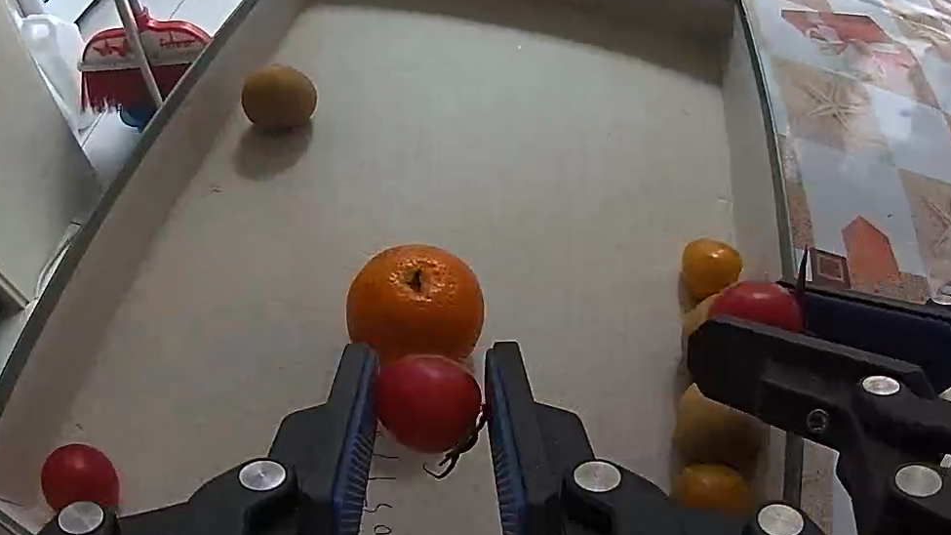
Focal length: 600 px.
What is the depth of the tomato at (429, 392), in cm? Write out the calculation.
Physical size ≈ 2.0 cm
Endpoints: (429, 353), (429, 455)
Size in the image = 455 − 353 = 102 px
Depth = focal length × physical size / size in the image = 600 × 2.0 / 102 = 11.8 cm
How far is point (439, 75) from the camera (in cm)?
24.8
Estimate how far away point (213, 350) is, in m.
0.172
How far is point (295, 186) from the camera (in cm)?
21.0
